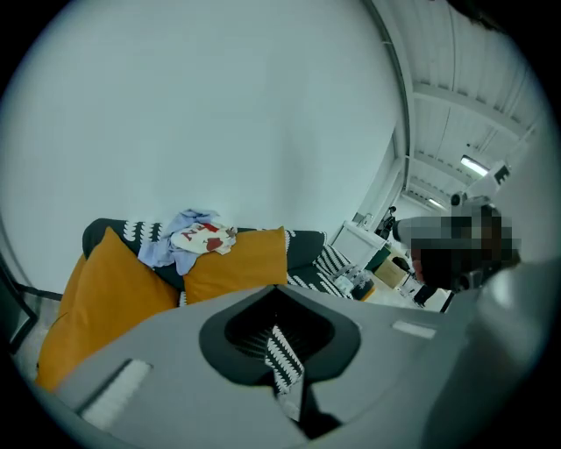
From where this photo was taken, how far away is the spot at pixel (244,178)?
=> 21.1 inches
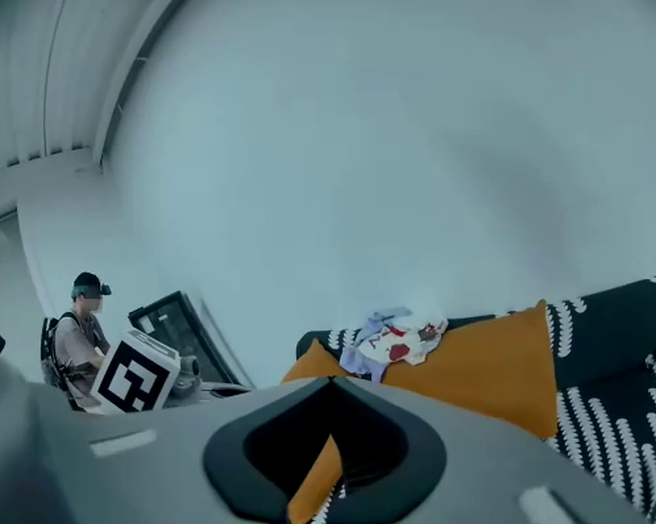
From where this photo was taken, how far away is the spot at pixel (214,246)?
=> 36.8 inches
